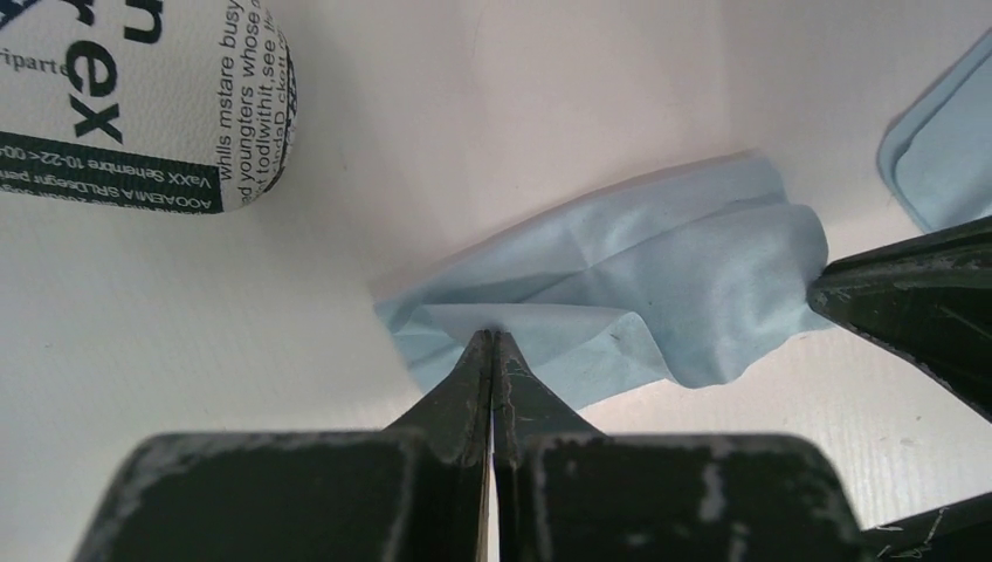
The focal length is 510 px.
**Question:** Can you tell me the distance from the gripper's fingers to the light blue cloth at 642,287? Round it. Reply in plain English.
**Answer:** Straight-line range from the fingertips to the light blue cloth at 642,287: 5 cm.

